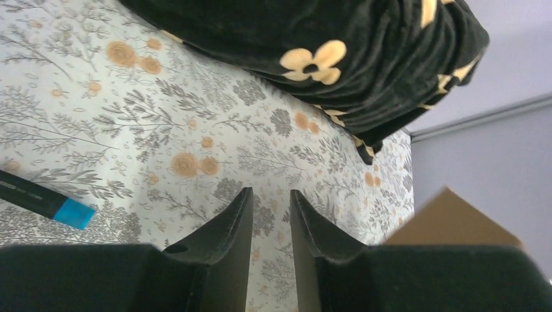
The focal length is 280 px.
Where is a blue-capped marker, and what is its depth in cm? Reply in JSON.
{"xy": [21, 192], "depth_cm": 28.7}
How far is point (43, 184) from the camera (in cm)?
31.0
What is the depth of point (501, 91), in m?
0.758
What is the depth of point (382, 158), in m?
0.809
